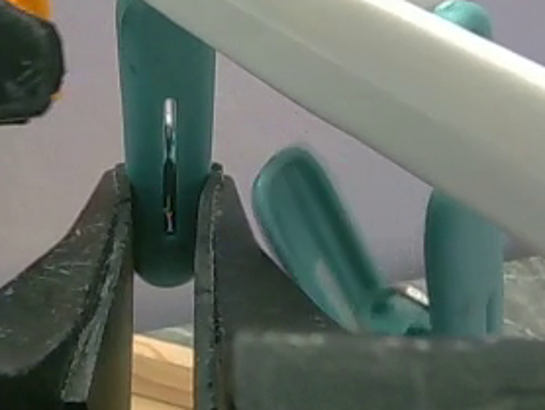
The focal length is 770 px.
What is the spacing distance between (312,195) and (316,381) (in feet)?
0.306

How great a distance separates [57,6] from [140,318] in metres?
0.275

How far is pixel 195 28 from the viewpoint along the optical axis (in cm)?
9.9

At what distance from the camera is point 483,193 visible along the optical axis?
81mm

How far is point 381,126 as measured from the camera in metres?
0.085

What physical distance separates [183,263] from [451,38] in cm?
7.4

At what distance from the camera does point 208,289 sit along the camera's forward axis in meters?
0.093

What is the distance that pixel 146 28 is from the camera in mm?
114

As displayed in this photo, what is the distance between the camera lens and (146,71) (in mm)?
120

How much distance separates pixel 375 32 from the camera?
0.081 m

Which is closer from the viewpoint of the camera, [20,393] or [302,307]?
[20,393]

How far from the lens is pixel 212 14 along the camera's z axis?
9.6 centimetres

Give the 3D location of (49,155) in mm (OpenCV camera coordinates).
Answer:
(-152, -33, 515)

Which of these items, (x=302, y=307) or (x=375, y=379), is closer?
(x=375, y=379)

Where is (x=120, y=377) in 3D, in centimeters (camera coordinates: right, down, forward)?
(-2.1, 2.3, 10.8)

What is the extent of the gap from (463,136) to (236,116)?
46.7cm

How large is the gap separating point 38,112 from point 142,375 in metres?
0.466

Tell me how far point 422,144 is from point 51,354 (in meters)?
0.043

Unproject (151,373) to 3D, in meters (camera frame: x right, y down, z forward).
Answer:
(-0.084, 0.115, 0.547)

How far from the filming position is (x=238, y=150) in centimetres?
56.0
